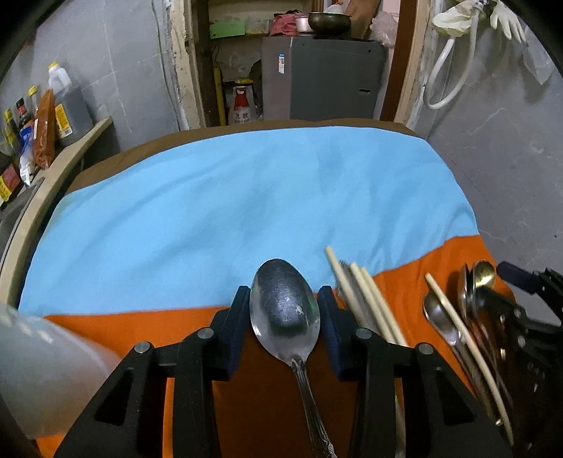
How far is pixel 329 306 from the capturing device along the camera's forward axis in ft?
0.318

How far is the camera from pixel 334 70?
0.722 meters

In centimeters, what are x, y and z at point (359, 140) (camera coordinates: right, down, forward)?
(7.5, -9.6, 18.8)

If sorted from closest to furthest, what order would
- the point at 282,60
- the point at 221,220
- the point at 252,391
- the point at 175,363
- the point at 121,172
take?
1. the point at 175,363
2. the point at 252,391
3. the point at 221,220
4. the point at 121,172
5. the point at 282,60

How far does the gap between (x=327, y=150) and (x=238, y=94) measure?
1.430m

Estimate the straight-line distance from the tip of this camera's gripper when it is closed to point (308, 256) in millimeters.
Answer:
29

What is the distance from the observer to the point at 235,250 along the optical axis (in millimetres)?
132

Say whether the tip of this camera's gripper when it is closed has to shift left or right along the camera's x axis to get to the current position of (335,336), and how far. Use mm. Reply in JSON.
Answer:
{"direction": "right", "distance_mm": 21}

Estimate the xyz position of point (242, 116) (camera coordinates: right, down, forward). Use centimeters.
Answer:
(-27.4, -83.6, 131.2)

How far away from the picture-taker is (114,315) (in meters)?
0.100

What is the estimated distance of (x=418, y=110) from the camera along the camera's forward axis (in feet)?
1.828

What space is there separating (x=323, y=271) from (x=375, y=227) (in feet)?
0.177

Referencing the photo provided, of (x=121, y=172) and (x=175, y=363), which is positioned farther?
(x=121, y=172)

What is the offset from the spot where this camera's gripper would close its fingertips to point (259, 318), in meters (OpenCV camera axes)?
(-0.011, 0.004, -0.033)

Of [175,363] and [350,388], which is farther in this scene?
[350,388]

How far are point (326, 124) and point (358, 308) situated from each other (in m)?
0.178

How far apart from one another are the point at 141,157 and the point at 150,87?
402 millimetres

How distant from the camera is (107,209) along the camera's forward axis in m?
0.135

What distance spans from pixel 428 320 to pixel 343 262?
0.243 ft

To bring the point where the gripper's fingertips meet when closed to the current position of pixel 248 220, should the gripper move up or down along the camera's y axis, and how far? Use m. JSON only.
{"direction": "up", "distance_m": 0.046}

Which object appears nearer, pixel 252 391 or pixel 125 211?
pixel 252 391

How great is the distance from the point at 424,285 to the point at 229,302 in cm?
13.1

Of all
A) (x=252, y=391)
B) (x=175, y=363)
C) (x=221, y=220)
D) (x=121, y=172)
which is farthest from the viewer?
(x=121, y=172)

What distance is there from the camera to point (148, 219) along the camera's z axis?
13.3cm

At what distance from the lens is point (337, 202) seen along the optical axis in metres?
0.155

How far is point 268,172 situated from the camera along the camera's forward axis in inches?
6.35

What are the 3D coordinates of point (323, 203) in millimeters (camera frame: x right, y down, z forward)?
(30, -25, 154)
